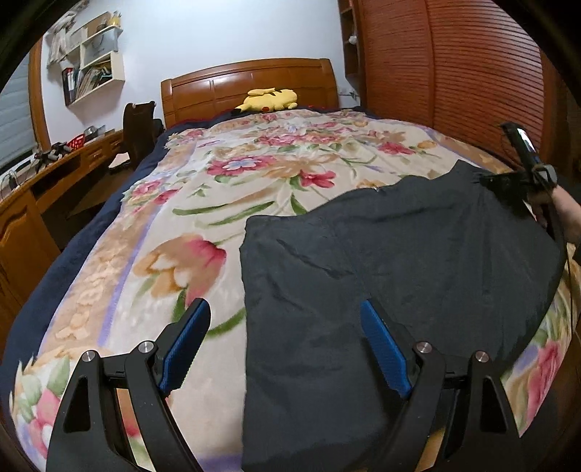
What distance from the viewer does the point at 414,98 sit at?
894 mm

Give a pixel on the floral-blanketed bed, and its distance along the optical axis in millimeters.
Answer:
(254, 163), 587 millimeters

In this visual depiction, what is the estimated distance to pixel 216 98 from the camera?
134.5 cm

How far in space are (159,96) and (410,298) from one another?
194.6cm

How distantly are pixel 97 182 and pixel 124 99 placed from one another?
0.777 m

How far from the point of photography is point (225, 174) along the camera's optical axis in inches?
21.08

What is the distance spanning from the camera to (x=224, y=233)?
1.098 ft

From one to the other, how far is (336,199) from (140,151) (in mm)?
1096

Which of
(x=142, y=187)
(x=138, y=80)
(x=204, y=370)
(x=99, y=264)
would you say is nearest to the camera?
(x=204, y=370)

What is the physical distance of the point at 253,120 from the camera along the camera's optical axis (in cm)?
121.8

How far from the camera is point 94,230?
40.4cm

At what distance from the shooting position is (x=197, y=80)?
1.247 metres

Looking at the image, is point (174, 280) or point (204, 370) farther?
point (174, 280)

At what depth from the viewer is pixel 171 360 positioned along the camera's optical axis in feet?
0.213

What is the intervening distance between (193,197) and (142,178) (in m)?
0.412

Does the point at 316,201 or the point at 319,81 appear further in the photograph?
the point at 319,81

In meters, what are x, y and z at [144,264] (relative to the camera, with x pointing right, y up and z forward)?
(-0.210, -0.031, 0.291)

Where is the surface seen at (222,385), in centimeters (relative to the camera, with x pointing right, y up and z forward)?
(-5.0, -11.8, 15.4)
